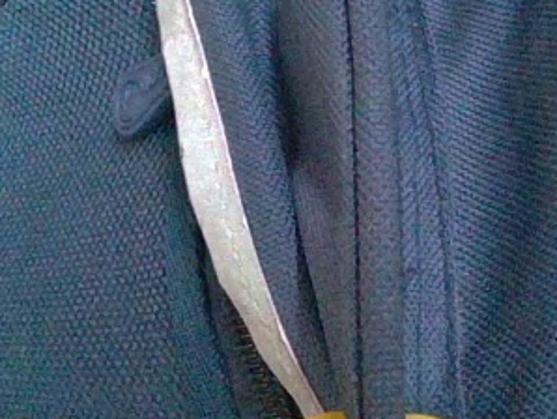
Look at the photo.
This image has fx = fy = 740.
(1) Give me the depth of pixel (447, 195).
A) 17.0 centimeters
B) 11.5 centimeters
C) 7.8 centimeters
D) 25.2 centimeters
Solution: B
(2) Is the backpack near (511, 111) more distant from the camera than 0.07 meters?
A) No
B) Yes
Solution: B
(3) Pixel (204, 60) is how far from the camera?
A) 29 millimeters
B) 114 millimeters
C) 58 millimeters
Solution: B
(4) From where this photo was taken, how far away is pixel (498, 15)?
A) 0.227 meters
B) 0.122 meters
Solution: B
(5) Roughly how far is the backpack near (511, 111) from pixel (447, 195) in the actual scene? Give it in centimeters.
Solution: 1.7 centimeters
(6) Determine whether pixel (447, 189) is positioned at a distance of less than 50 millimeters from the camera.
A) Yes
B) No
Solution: B
